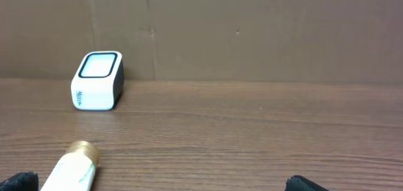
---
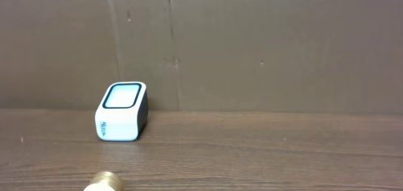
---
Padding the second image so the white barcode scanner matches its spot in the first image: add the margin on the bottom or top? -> Bottom.
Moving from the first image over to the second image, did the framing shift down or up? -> Up.
